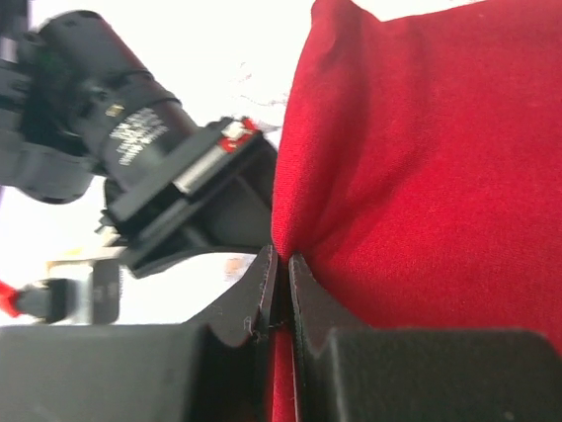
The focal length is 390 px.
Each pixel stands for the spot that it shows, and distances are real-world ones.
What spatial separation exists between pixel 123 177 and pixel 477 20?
0.187 meters

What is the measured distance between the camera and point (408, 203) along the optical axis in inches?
5.77

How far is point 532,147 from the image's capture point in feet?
0.459

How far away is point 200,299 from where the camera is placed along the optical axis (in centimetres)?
32.4

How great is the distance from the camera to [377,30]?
0.582ft

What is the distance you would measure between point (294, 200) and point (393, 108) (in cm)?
6.1

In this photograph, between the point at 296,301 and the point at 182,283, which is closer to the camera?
the point at 296,301

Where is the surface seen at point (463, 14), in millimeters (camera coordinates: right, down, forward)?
(83, -89, 173)

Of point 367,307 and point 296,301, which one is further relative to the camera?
point 367,307

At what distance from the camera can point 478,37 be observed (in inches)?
6.50

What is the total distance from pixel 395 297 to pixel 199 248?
4.12 inches

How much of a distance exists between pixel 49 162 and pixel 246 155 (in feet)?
0.442

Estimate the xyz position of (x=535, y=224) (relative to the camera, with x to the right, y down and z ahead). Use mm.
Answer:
(88, 5, 132)

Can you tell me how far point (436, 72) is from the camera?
16.3 cm

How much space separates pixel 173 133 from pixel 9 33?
3.92 inches

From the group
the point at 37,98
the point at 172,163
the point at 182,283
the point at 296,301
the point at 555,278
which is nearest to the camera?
the point at 296,301

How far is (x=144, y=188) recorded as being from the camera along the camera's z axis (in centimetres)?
18.9

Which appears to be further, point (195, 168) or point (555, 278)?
point (195, 168)

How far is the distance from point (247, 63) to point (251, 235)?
0.627 ft

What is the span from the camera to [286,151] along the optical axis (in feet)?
0.474

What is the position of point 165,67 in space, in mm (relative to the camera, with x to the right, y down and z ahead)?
(-134, -166, 449)

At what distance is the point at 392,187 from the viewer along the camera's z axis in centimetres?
14.9

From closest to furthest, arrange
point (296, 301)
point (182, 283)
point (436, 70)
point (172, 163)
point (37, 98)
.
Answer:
point (296, 301) → point (436, 70) → point (172, 163) → point (37, 98) → point (182, 283)
